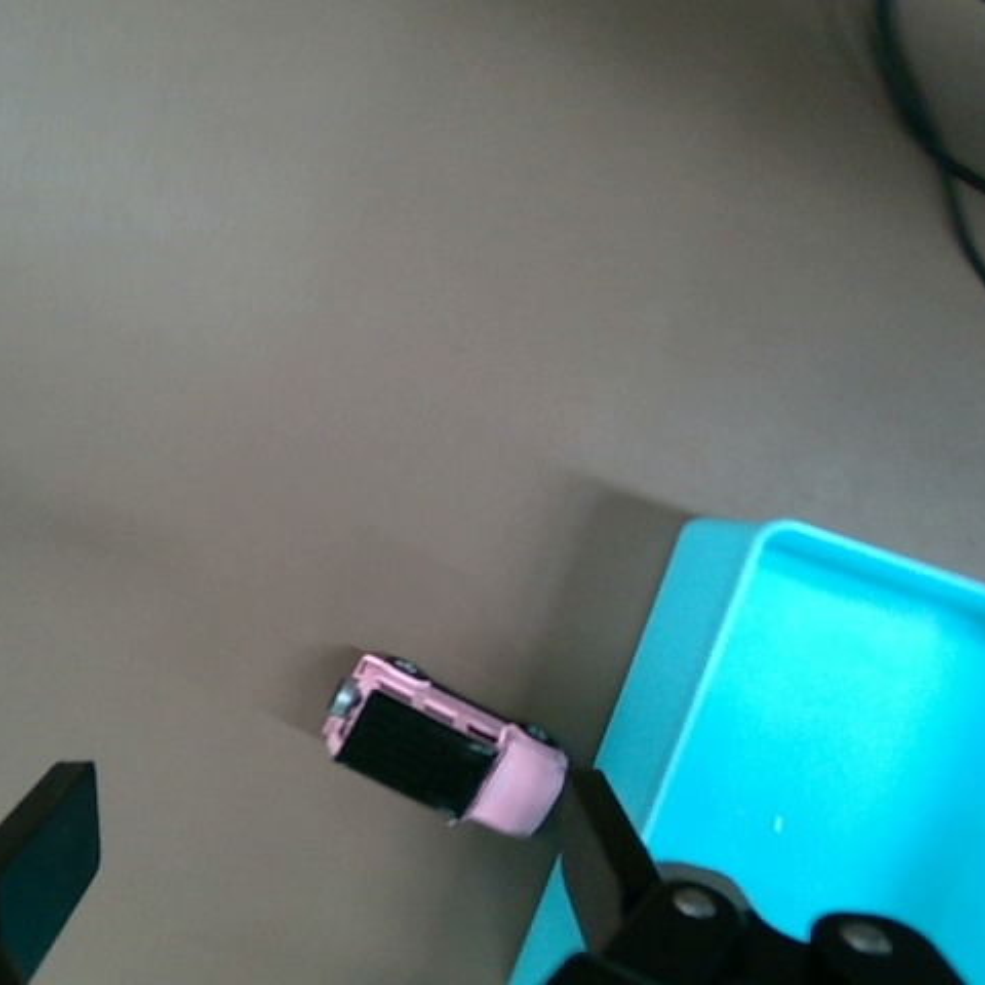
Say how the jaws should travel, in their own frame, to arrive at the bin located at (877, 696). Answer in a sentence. Move the gripper 28 cm to the right, 8 cm down and 26 cm forward.
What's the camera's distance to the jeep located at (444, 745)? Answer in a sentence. Relative to the camera, the jeep located at (444, 745) sits at a depth of 38 cm.
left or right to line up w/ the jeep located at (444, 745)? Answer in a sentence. Relative to the end effector, the jeep located at (444, 745) falls on the right.
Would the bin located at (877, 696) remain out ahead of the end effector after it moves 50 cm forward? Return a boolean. False
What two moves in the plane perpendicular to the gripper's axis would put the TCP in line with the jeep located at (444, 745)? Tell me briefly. It's 4 cm to the right and 9 cm down.
